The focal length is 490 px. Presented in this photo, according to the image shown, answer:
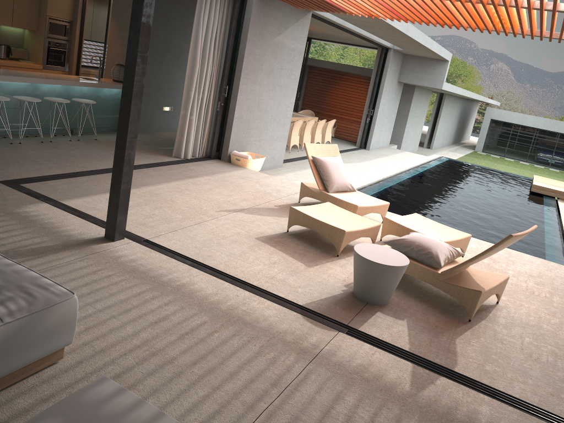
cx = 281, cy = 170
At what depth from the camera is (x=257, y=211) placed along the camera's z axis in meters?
5.99

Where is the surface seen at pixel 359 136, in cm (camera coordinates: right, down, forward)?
(253, -110, 1589)

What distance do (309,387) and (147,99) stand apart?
25.1 ft

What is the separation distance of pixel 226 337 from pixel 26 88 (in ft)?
19.6

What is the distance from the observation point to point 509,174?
16664 mm

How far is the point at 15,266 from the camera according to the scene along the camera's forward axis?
2700mm

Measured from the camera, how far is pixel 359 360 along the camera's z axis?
10.4 feet

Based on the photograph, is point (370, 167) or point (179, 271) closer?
point (179, 271)

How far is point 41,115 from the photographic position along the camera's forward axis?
25.3ft

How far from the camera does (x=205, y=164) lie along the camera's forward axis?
7.92 meters

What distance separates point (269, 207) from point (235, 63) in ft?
10.1

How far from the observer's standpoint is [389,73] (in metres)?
15.5

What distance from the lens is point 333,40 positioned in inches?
650

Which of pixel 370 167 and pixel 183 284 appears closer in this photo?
pixel 183 284

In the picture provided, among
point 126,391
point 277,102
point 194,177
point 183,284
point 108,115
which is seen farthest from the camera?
point 277,102

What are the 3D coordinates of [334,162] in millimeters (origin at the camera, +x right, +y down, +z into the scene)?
(717, -116, 6707)

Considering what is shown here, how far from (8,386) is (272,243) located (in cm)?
294

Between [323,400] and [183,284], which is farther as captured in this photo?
[183,284]

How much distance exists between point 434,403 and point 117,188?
9.58 ft

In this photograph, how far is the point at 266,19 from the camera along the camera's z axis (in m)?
8.40

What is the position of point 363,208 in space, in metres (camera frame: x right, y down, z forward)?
(1.02, 0.47, 6.09)

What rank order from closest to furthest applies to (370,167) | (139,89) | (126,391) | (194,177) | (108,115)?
(126,391)
(139,89)
(194,177)
(108,115)
(370,167)

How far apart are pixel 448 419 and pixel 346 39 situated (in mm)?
13529
